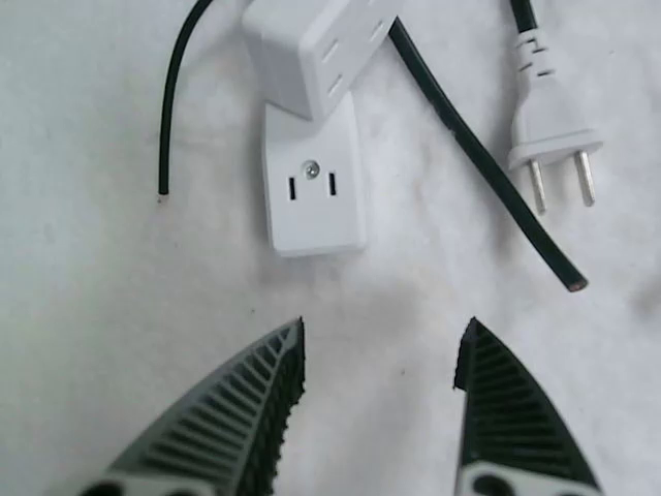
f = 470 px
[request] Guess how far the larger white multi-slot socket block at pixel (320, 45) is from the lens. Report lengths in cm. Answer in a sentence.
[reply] The larger white multi-slot socket block at pixel (320, 45) sits about 10.8 cm away.
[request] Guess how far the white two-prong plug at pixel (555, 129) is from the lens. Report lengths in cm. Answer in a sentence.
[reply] The white two-prong plug at pixel (555, 129) sits about 12.8 cm away.
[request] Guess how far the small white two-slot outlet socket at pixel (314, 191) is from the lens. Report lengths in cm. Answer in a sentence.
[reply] The small white two-slot outlet socket at pixel (314, 191) sits about 13.4 cm away.
